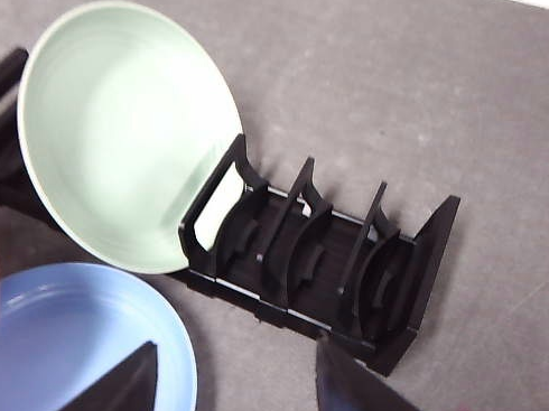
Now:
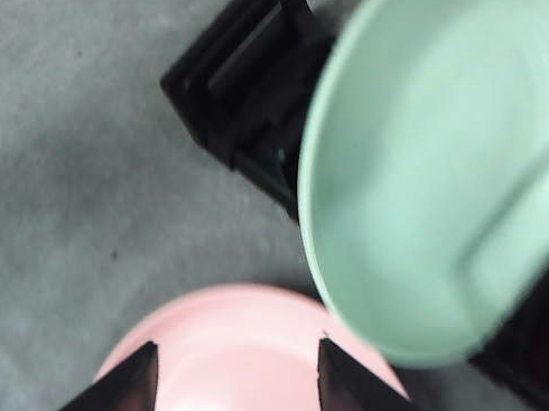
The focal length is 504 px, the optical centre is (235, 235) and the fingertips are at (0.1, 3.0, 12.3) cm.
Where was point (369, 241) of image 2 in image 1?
[91, 196]
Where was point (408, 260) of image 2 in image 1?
[124, 209]
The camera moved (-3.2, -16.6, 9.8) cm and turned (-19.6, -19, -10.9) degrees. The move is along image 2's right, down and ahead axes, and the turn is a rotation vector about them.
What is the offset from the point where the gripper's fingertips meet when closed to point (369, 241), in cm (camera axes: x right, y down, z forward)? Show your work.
Same point in image 1: (91, 196)
Lens distortion: small
With the camera's turn undone = (91, 196) rotated by (19.6, 19, 10.9) degrees = (285, 2)
Shift in y = 2 - 241 = -239 px
Pixels from centre = 2 - 235 = -233 px
Depth = (focal length · move down - pixels from centre · move ahead) / shift = (504 · (-16.6) - (-233) · 9.8) / (-239) = (-8366.4 - (-2283.4)) / (-239) = -6083 / (-239) = 25.5 cm
Right of the camera = (x - centre x) · depth / focal length = (369 - 235) · 25.5 / 504 = 6.8 cm
Down from the camera = (y - centre y) · depth / focal length = (241 - 235) · 25.5 / 504 = 0.3 cm
Offset = (right, down, depth) - fingertips = (6.8, 0.3, 25.5) - (0.1, 3.0, 12.3) = (6.7, -2.7, 13.2) cm
Between the fingers? no
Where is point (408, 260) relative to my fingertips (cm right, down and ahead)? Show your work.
Same point in image 1: (124, 209)
Lens distortion: small
With the camera's turn undone = (124, 209) rotated by (19.6, 19, 10.9) degrees = (317, 21)
Shift in y = 21 - 260 = -239 px
Pixels from centre = 21 - 235 = -214 px
Depth = (focal length · move down - pixels from centre · move ahead) / shift = (504 · (-16.6) - (-214) · 9.8) / (-239) = (-8366.4 - (-2097.2)) / (-239) = -6269.2 / (-239) = 26.2 cm
Right of the camera = (x - centre x) · depth / focal length = (408 - 235) · 26.2 / 504 = 9.0 cm
Down from the camera = (y - centre y) · depth / focal length = (260 - 235) · 26.2 / 504 = 1.3 cm
Offset = (right, down, depth) - fingertips = (9.0, 1.3, 26.2) - (0.1, 3.0, 12.3) = (8.9, -1.7, 13.9) cm
Between the fingers? no
